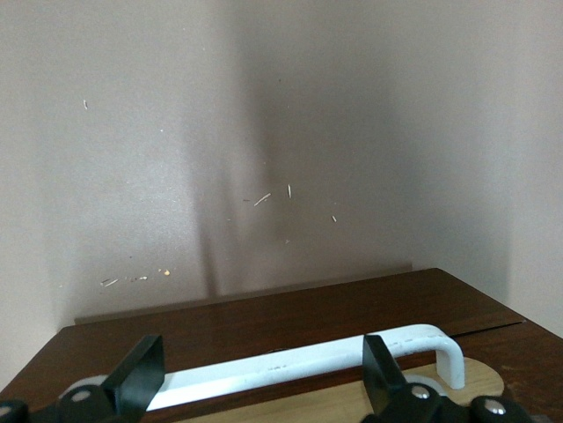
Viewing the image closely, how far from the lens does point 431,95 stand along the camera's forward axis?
0.295 meters

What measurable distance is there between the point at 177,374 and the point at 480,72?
1.086 ft

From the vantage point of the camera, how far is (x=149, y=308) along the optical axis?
28.9cm

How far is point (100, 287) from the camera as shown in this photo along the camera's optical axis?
0.916 feet

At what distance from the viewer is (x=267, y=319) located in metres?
0.261

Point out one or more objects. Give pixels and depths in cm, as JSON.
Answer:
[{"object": "white bar handle", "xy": [299, 367], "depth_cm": 15.4}]

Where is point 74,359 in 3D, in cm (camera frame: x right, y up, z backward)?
(-14.3, -9.8, -23.0)

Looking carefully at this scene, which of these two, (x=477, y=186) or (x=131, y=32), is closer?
(x=131, y=32)

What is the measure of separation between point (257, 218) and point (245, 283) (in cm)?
5.9

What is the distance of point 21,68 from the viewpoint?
241 mm

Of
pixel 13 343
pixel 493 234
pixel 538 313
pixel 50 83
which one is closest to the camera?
pixel 50 83

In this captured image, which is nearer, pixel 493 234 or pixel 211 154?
pixel 211 154

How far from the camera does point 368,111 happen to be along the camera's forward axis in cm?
28.9

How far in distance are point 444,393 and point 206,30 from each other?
28.1cm

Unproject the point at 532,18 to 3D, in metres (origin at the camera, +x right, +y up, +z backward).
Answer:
(0.217, 0.172, -0.297)

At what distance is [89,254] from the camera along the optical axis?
0.273m

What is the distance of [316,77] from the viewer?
276 millimetres

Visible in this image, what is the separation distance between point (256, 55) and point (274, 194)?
0.110 metres
